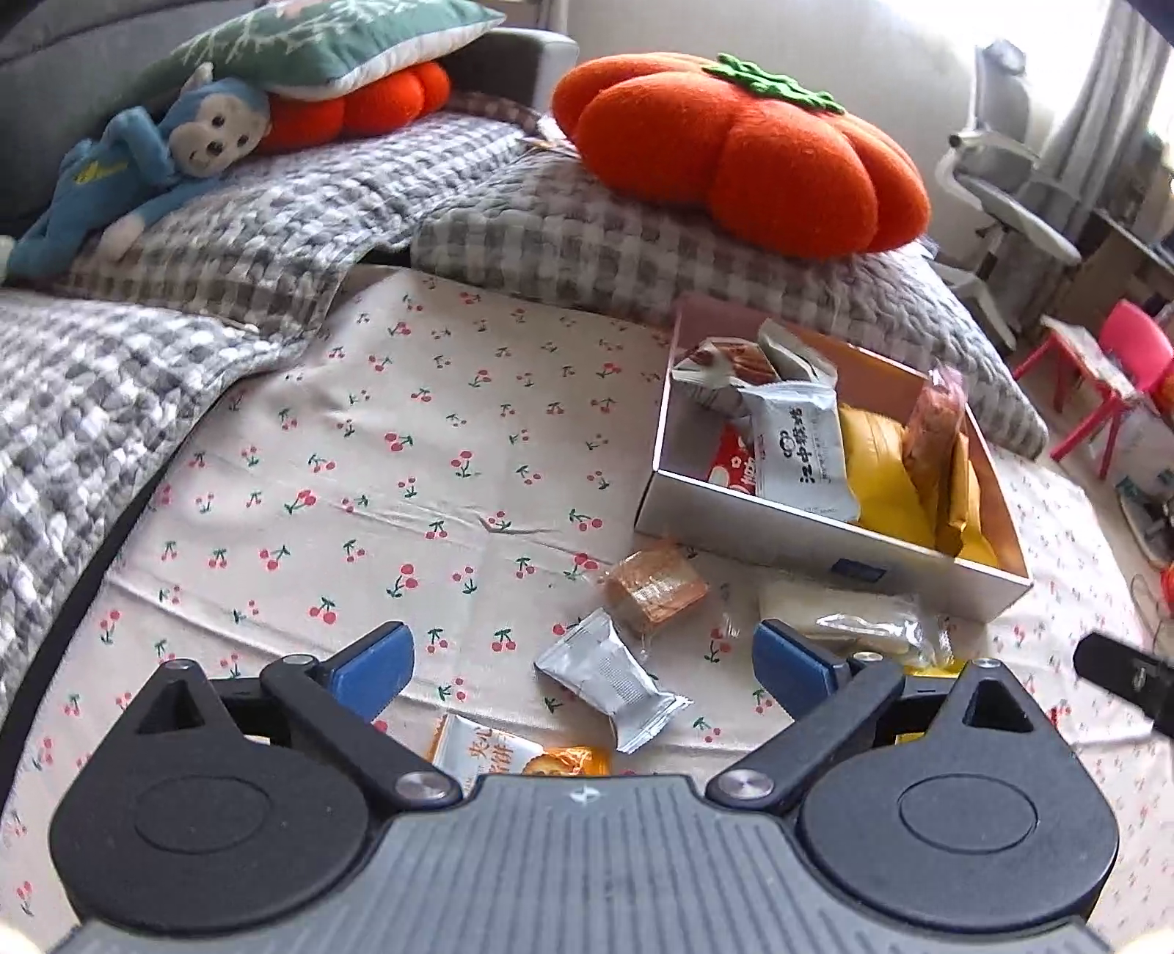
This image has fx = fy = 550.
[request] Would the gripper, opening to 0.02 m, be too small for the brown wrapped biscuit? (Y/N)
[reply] Y
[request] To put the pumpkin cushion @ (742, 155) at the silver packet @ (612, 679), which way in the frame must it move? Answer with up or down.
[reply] down
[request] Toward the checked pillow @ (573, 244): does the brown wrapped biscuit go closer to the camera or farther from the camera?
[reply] farther
